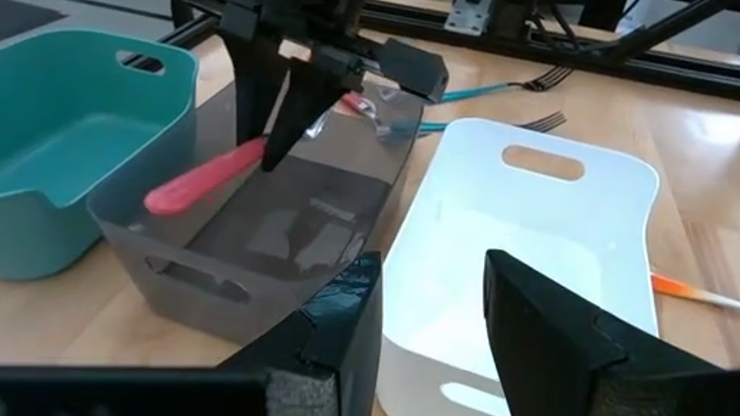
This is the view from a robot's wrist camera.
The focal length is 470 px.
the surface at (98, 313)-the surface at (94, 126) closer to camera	the surface at (98, 313)
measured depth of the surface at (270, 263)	32.1 cm
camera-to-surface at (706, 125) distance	50.9 cm
